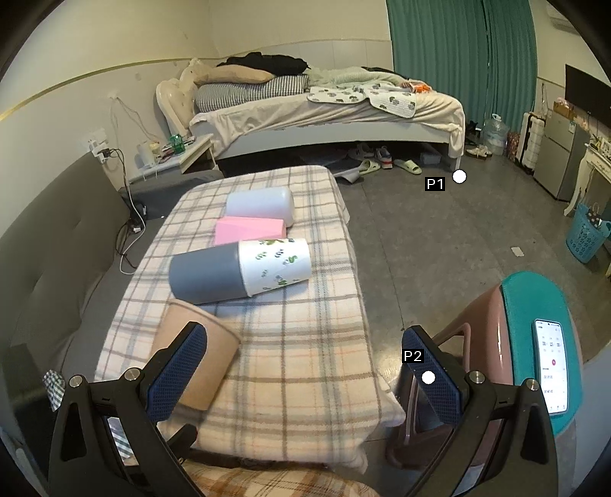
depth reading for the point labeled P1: 147 centimeters
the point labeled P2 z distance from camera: 8 centimeters
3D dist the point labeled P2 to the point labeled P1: 194 centimeters
